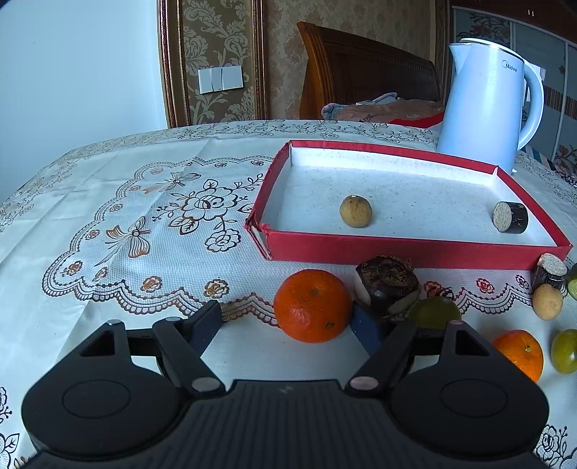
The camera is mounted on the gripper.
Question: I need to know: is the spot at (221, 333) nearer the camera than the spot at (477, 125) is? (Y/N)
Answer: Y

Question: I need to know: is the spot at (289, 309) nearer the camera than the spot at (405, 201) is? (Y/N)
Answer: Y

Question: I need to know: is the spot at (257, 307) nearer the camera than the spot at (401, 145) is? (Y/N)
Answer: Y

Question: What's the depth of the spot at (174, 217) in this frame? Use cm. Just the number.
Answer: 25.6

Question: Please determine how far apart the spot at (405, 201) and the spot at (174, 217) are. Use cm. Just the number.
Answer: 24.5

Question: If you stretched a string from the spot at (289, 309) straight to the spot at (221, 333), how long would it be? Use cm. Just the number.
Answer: 4.8

